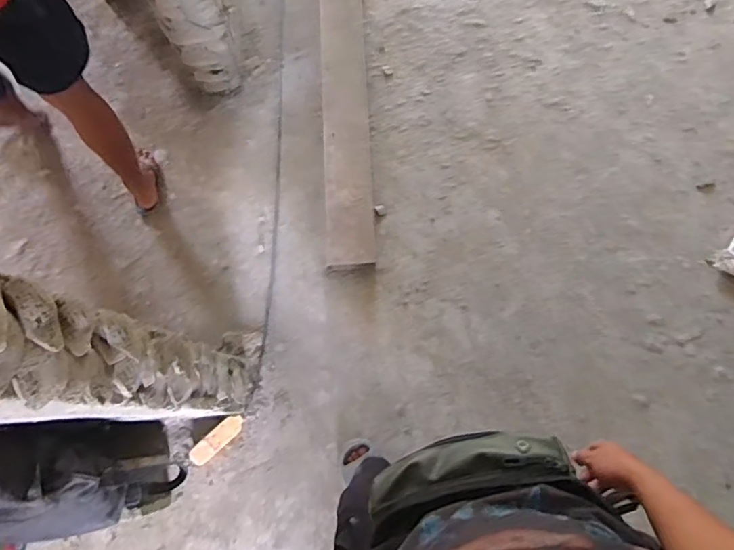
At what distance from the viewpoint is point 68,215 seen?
1789 mm

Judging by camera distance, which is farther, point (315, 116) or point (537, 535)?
point (315, 116)

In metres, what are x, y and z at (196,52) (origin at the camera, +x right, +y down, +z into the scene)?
(-0.536, -0.698, 1.660)

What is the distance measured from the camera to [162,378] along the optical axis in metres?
1.00

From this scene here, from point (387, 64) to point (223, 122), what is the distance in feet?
1.96

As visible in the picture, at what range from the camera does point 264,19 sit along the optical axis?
6.327 feet

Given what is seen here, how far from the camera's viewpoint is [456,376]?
1.54 m

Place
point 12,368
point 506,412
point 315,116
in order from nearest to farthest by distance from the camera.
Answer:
point 12,368 → point 506,412 → point 315,116

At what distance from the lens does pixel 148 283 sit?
5.487ft

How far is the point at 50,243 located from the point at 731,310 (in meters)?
2.13

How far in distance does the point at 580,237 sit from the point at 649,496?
3.791ft

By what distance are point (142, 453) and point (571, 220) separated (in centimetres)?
144.8

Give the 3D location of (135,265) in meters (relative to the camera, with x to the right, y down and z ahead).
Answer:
(-0.739, -0.031, 1.687)

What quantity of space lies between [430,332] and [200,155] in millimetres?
973

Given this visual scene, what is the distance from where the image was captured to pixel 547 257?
5.330 feet

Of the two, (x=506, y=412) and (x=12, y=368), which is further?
(x=506, y=412)

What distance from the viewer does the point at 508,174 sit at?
1.70 metres

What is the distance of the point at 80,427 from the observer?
48.06 inches

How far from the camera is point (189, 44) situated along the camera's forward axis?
1.61m

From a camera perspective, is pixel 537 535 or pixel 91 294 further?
pixel 91 294

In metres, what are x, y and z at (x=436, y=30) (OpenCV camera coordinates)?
(0.245, -0.863, 1.870)

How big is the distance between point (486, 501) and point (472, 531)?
4.20 inches

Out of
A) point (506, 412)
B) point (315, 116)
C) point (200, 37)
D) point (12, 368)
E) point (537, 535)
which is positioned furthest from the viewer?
point (315, 116)
